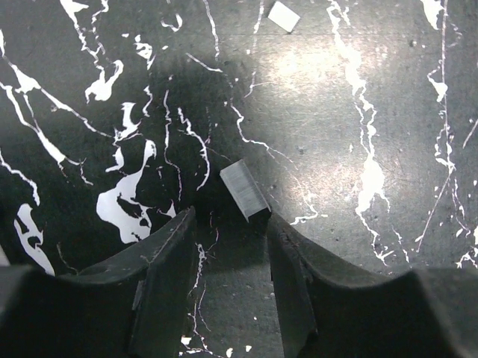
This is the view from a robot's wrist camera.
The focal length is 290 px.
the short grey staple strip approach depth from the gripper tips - 0.4 in
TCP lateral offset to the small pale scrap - 0.9 in right
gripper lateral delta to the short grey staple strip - 0.3 in right
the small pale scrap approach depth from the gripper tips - 2.1 in
